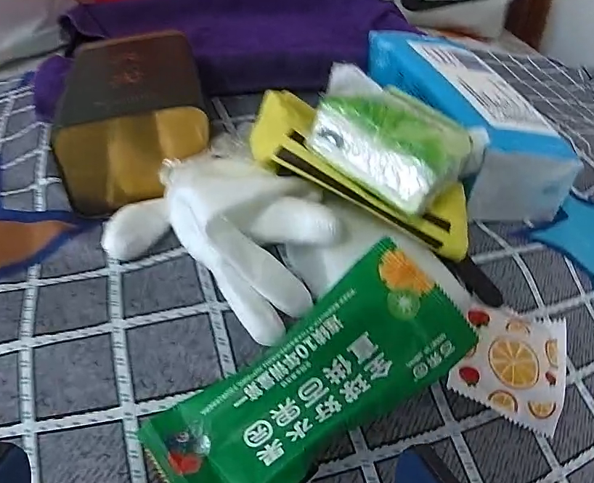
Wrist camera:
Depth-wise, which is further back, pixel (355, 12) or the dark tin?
pixel (355, 12)
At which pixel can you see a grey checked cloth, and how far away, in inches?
(77, 369), 6.4 inches
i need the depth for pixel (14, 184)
9.5 inches
